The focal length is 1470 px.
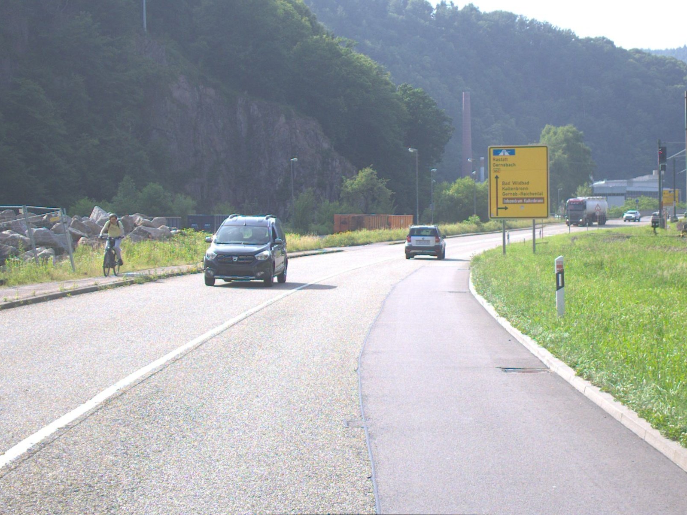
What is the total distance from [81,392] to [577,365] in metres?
5.47

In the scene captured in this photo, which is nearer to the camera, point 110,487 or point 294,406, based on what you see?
point 110,487

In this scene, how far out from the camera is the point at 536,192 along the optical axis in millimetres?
60282

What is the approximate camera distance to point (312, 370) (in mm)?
16478

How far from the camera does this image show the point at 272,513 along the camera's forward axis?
8.24 metres

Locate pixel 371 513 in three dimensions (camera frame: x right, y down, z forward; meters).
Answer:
(0.16, 1.42, 8.21)

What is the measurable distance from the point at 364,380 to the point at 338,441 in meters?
4.58

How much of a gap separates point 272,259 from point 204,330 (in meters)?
15.6

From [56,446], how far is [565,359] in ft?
26.2

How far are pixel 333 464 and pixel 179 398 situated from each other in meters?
3.97

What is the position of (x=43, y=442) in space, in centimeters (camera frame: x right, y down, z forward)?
(-215, 132, 1057)

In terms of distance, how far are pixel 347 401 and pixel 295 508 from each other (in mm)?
5187

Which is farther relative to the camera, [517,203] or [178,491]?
[517,203]

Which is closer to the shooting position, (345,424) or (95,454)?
(95,454)

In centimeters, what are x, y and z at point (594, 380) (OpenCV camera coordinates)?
(244, 118, 1427)

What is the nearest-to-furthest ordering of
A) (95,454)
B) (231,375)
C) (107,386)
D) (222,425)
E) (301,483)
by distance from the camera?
(301,483), (95,454), (222,425), (107,386), (231,375)

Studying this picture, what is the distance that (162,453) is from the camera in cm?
1031

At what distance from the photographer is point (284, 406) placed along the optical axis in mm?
12926

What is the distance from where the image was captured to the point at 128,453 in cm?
1015

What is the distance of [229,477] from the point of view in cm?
922

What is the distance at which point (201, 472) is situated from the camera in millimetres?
9525

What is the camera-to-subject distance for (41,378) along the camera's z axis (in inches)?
589

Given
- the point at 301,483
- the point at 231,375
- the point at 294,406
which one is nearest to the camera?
the point at 301,483
